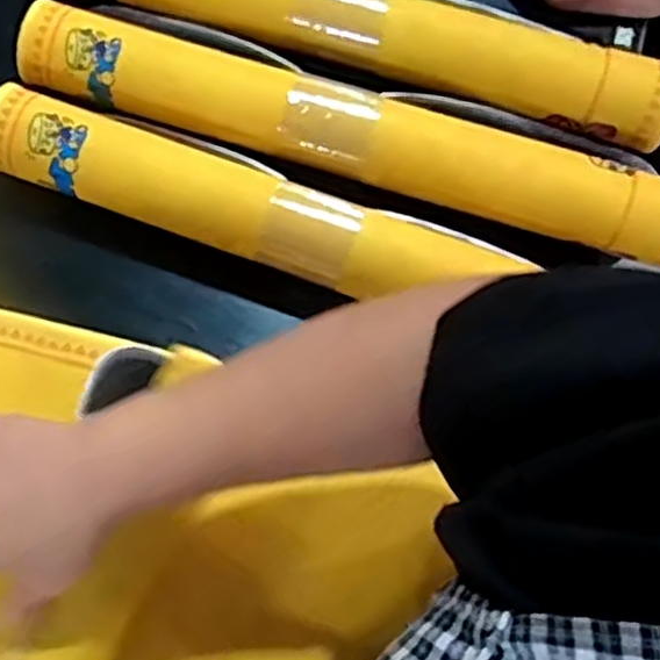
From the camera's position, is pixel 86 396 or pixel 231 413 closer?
pixel 231 413

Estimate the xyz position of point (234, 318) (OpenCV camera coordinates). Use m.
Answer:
(-0.069, -0.008, 0.571)

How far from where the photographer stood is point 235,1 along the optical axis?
61.4 cm

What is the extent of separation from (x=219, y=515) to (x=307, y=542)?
0.200 feet

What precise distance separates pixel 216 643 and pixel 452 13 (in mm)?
466

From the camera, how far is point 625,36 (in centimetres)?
67.8

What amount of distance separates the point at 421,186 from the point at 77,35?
27.0cm

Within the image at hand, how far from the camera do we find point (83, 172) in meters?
0.548

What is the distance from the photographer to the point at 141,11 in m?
0.623

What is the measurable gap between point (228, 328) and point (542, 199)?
0.773 ft

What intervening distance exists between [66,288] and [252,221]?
0.146 meters

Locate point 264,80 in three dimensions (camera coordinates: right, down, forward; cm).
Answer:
(-4.8, -17.9, 58.5)

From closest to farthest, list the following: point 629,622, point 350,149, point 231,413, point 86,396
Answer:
1. point 629,622
2. point 231,413
3. point 86,396
4. point 350,149

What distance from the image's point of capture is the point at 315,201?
0.556 metres

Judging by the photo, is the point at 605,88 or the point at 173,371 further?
the point at 605,88

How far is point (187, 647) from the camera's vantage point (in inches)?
20.39

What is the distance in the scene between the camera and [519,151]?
57.5 centimetres

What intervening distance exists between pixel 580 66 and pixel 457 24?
0.092 m

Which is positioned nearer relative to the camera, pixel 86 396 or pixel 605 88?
pixel 86 396

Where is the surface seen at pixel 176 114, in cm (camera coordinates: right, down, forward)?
(-11.3, -15.7, 58.7)

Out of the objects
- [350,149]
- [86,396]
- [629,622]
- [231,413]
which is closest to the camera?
[629,622]

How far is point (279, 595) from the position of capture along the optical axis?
53.3cm

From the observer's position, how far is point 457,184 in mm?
590
